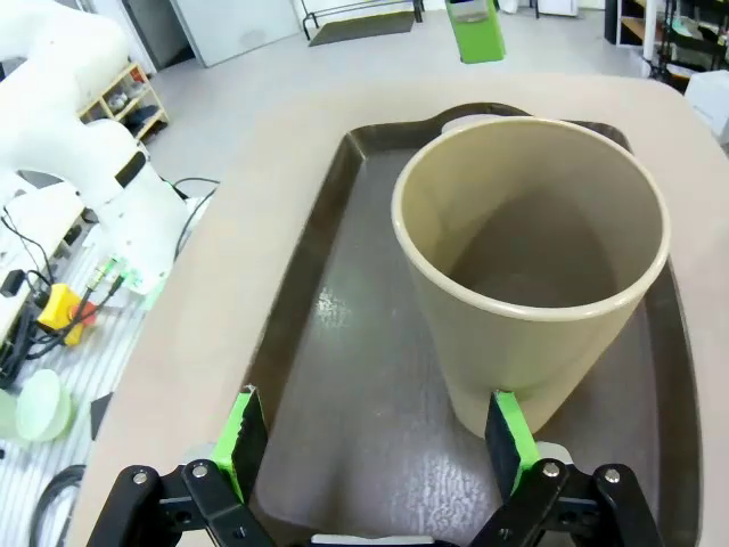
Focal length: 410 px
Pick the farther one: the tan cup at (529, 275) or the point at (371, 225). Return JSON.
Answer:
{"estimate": "point at (371, 225)"}
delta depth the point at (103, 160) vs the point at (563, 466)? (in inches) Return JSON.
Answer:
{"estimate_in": 13.8}
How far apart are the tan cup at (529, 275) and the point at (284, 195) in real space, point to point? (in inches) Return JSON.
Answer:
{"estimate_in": 11.5}
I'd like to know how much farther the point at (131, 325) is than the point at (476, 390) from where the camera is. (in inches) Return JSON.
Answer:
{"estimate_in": 16.6}
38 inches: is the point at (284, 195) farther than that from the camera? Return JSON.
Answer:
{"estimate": false}
